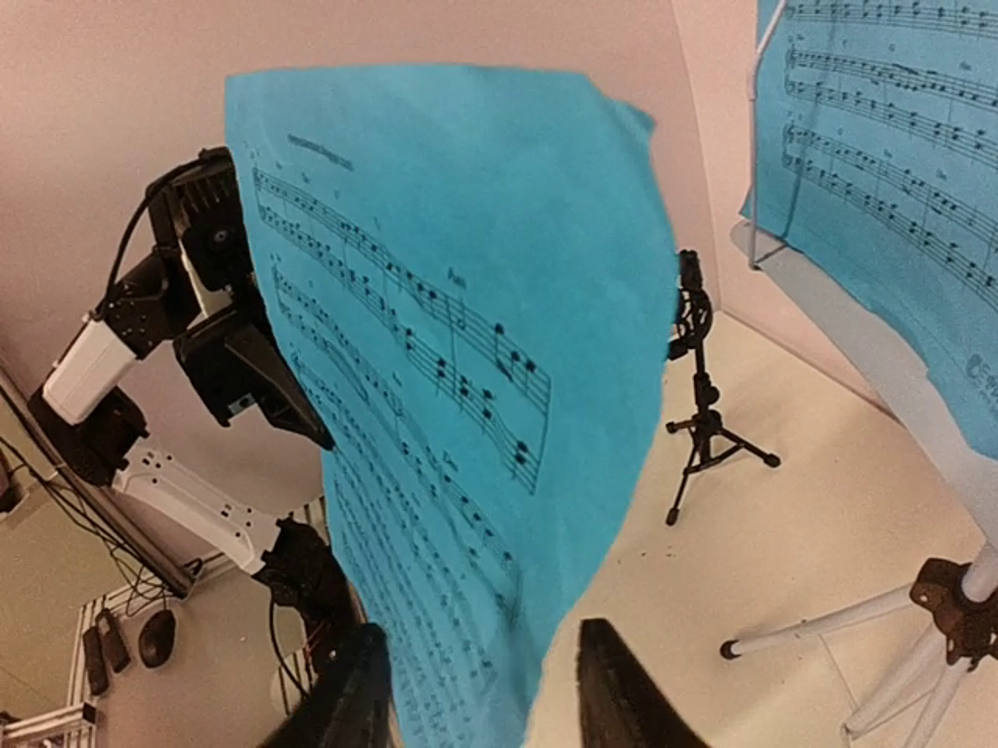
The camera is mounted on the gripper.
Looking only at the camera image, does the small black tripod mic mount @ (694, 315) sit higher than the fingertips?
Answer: yes
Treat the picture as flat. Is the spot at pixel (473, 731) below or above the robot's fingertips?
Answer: below
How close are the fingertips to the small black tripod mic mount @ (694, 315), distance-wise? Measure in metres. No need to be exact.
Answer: 0.41 metres
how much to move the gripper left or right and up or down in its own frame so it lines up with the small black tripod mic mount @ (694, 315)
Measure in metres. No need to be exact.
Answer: right 0.18 metres, down 0.06 metres
